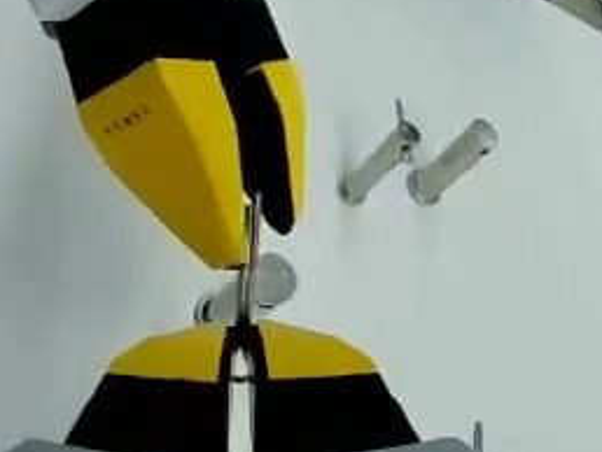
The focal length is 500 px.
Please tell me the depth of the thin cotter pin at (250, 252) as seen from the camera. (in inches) 4.5 inches.
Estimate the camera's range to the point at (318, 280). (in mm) 256 millimetres.
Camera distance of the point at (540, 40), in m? 0.491 metres.
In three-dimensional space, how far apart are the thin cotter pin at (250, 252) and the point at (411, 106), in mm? 263 millimetres.
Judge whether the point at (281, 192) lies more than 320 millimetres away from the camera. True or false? False.
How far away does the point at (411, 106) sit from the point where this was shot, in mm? 344 millimetres.
